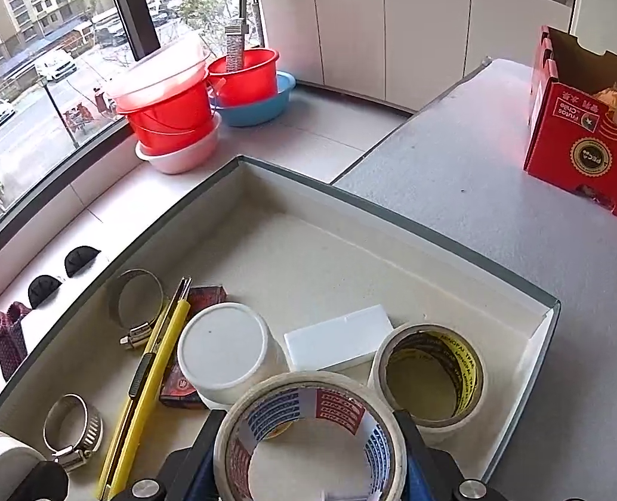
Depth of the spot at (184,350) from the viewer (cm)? 11 cm or so.
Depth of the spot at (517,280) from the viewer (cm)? 15 cm or so.
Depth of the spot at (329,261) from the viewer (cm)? 21 cm or so.
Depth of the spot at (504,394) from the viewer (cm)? 15 cm or so.
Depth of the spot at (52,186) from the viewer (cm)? 109 cm or so.
